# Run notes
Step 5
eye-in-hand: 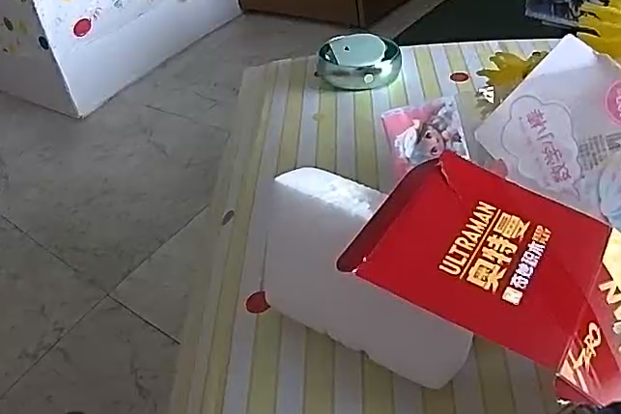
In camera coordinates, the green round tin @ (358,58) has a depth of 44.8 cm.
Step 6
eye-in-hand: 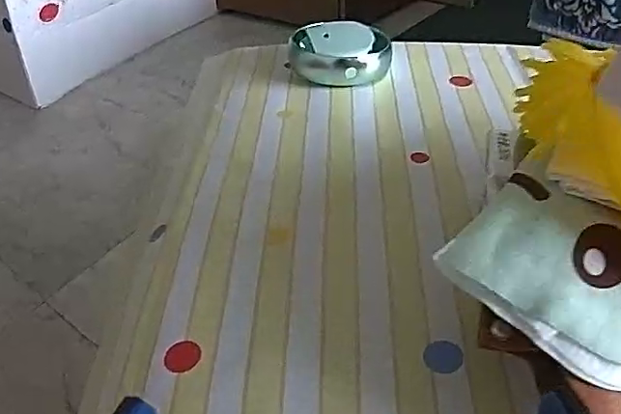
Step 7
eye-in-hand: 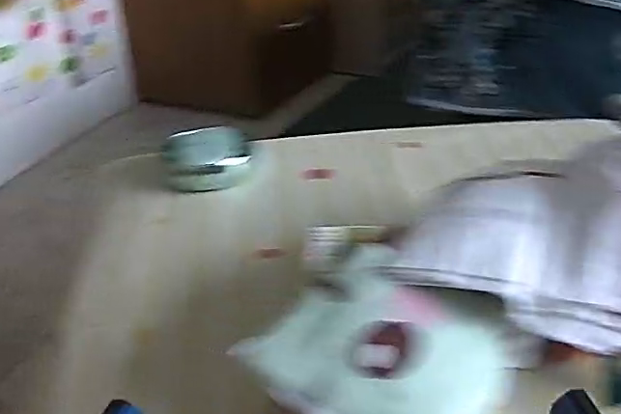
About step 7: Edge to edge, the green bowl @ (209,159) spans 6.6 cm.
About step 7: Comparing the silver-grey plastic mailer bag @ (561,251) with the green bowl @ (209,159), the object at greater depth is the green bowl.
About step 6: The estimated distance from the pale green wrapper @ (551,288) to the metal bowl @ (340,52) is 23.9 cm.
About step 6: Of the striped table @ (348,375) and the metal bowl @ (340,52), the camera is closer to the striped table.
